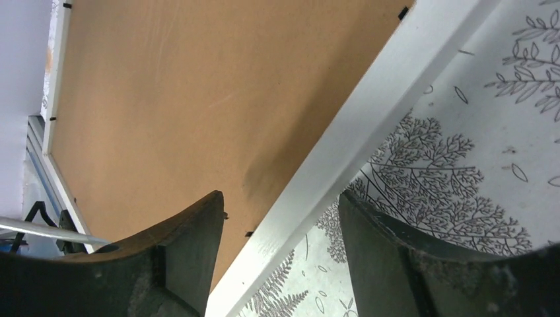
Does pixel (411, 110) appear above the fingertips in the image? Yes
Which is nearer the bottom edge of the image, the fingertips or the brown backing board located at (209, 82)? The fingertips
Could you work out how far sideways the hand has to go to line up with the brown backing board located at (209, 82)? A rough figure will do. Left by 4 cm
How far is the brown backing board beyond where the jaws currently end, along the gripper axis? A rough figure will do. 7 cm
